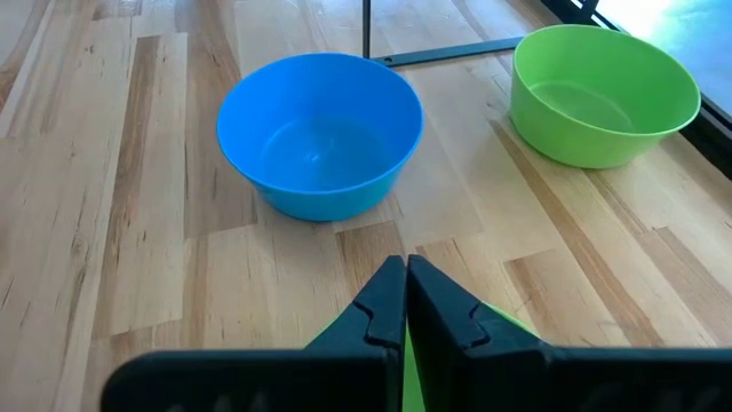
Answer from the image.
how much to move the arm left or right and up or down so it lines up with the blue bowl @ [318, 132]
Options: right: 2.0 in, up: 0.5 in | left: 2.0 in, up: 0.5 in
Answer: left: 2.0 in, up: 0.5 in
The blue bowl @ [318, 132]: still ahead of the fingertips after they advance 3 in in the direction they face?
Options: No | Yes
Answer: Yes
How far ahead of the fingertips, along the gripper's axis, is the green bowl @ [605, 78]?
Options: 8.5 in | 16.9 in
Answer: 8.5 in
Compute the x-y correction (end-effector frame, no approach) needed to point the gripper at the green bowl @ [605, 78].
Options: left: 6.9 in, up: 1.9 in | left: 6.9 in, down: 1.9 in | right: 6.9 in, up: 1.9 in | right: 6.9 in, down: 1.9 in
Answer: right: 6.9 in, up: 1.9 in
